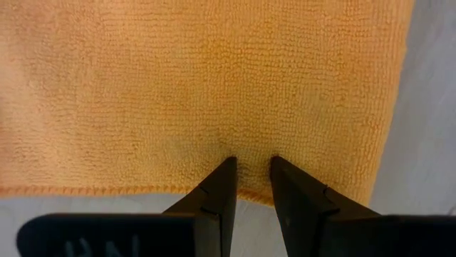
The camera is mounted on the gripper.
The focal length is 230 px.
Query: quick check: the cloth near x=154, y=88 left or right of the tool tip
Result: left
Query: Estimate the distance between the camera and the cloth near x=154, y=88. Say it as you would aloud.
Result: ten centimetres
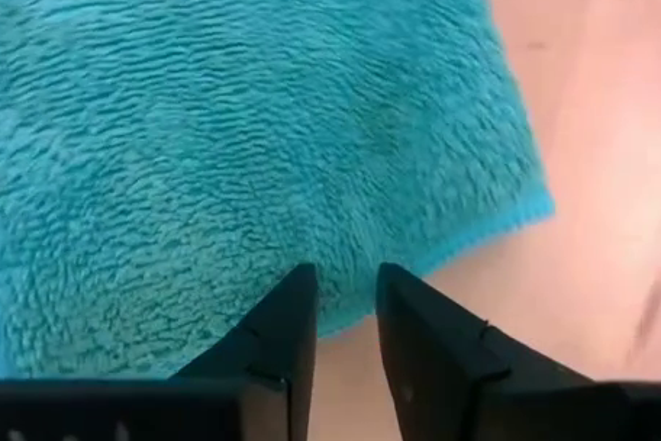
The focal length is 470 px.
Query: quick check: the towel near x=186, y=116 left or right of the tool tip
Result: left
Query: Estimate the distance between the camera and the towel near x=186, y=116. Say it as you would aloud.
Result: eleven centimetres
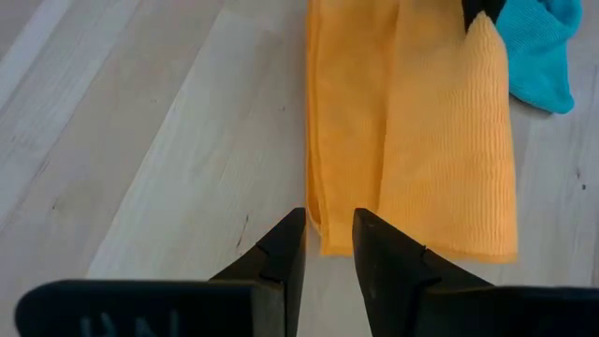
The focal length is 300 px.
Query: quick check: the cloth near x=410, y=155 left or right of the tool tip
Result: right
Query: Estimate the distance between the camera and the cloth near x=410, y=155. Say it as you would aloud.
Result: twenty centimetres
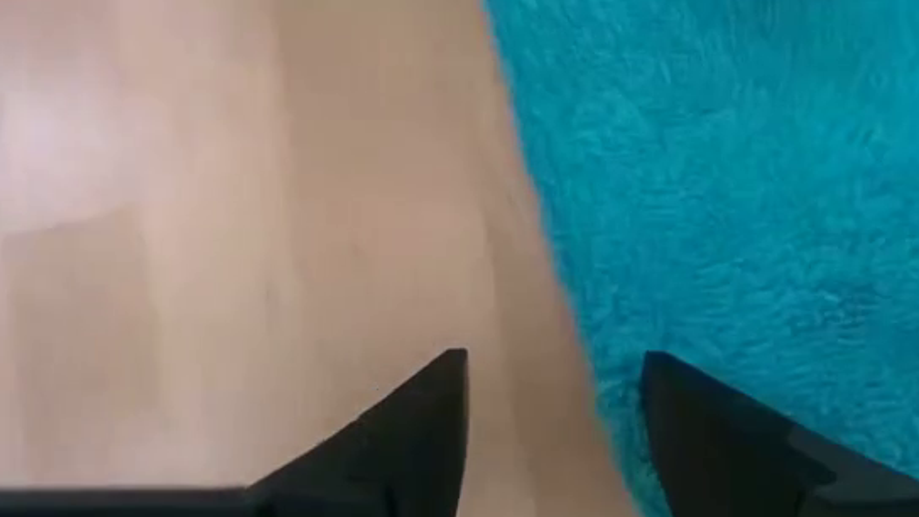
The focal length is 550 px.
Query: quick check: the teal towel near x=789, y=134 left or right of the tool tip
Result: right
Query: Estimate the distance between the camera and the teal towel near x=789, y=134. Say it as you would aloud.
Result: twelve centimetres
